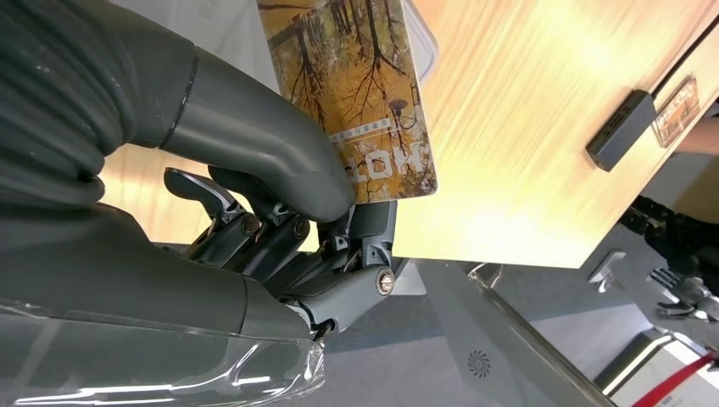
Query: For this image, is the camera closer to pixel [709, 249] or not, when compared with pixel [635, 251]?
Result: yes
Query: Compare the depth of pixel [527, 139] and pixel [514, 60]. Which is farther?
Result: Pixel [527, 139] is more distant.
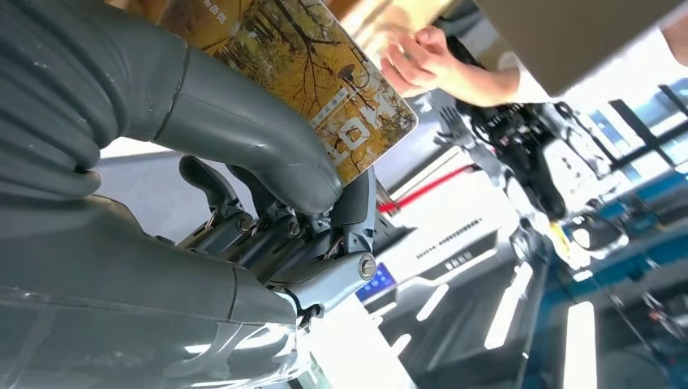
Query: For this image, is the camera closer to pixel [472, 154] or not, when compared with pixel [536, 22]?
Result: no
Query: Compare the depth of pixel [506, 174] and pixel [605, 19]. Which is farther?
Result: Pixel [506, 174] is more distant.
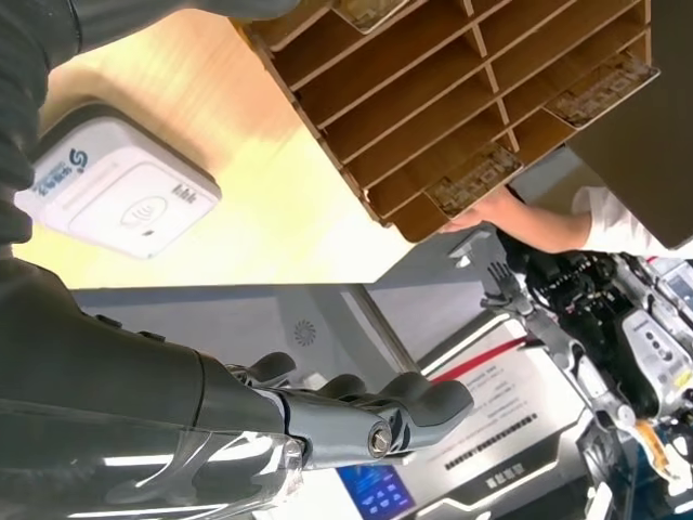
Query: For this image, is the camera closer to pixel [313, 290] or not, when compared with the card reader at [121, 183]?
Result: no
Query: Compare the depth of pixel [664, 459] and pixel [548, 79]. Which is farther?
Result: Pixel [664, 459] is more distant.
